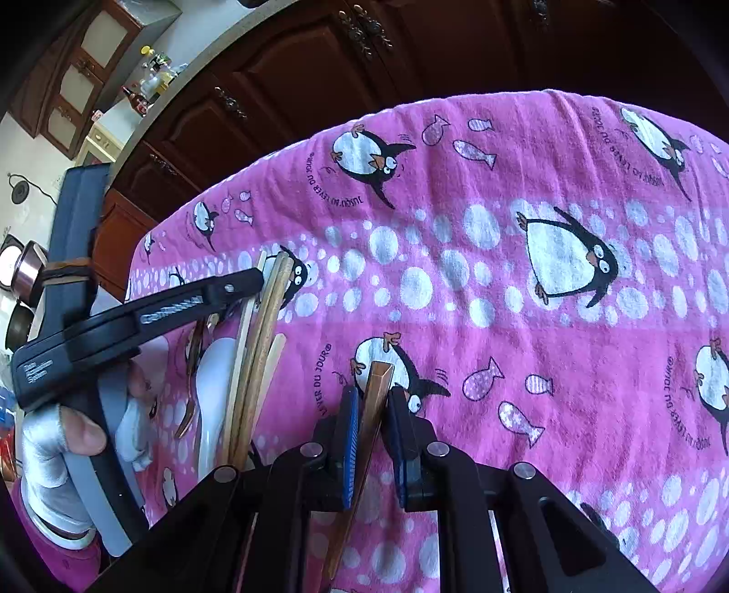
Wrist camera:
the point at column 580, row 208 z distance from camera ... 0.107 metres
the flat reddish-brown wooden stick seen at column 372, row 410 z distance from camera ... 0.116 metres
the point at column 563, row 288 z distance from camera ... 0.112 metres
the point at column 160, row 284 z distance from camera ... 0.311 metres
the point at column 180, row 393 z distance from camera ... 0.216 metres
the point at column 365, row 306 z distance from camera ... 0.160 metres
